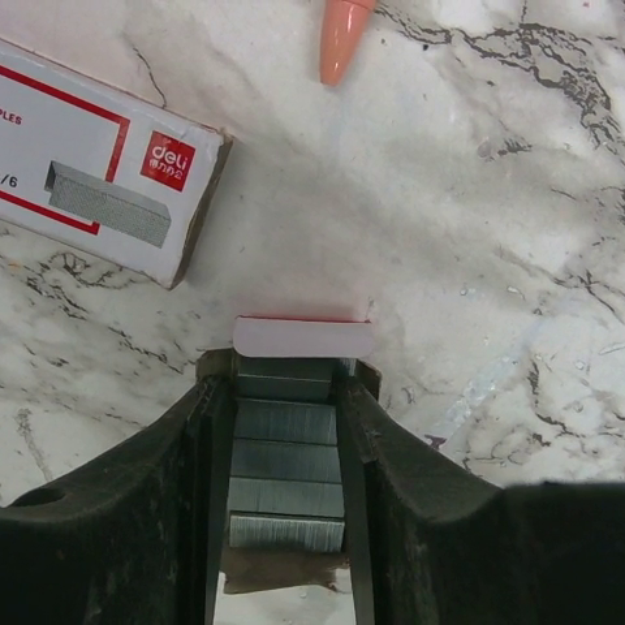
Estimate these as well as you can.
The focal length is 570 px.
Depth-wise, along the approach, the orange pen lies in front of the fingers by 39 millimetres.
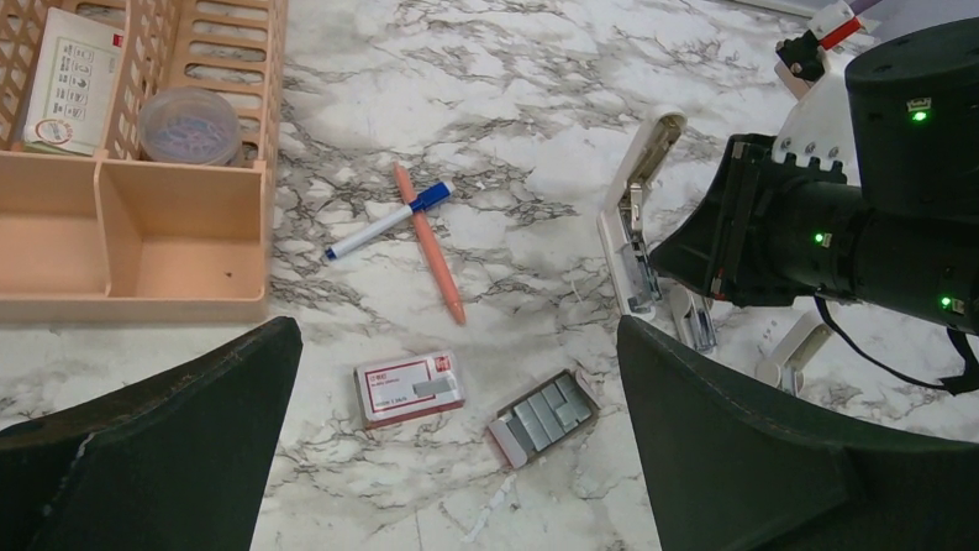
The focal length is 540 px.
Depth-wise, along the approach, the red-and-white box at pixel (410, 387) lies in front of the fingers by 82 millimetres.
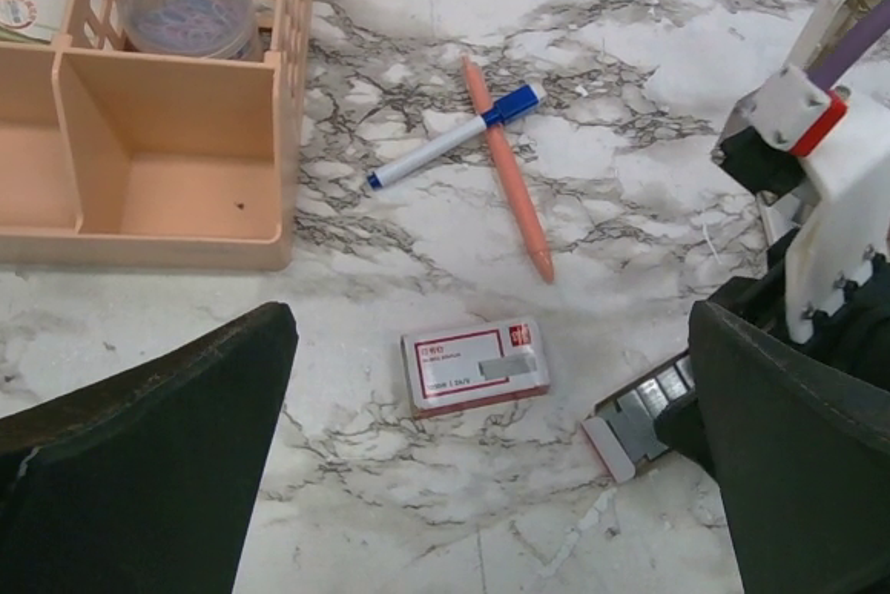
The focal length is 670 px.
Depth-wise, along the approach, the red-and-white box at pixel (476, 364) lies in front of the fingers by 78 millimetres.
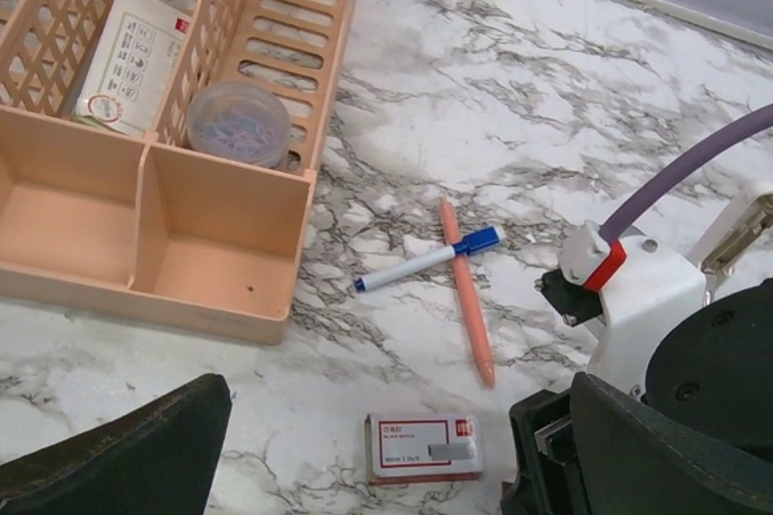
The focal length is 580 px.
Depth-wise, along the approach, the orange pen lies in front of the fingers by 188 millimetres.
